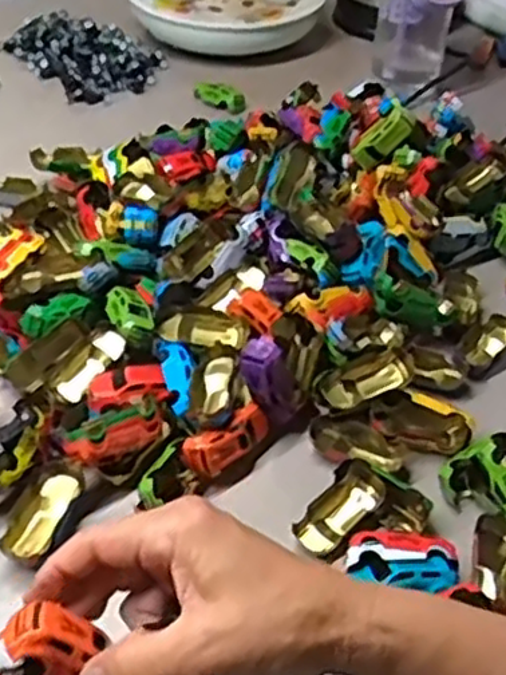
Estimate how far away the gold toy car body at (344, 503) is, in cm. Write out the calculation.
Edge pixels: (374, 469), (307, 553)
Actual size ≈ 6.6 cm
Size in the image = √((374 - 307)² + (553 - 469)²) = 107 px
Focal length ≈ 820 px
Distance from the camera = focal length · actual size / size in the image = 820 · 6.6 / 107 = 50.6 cm
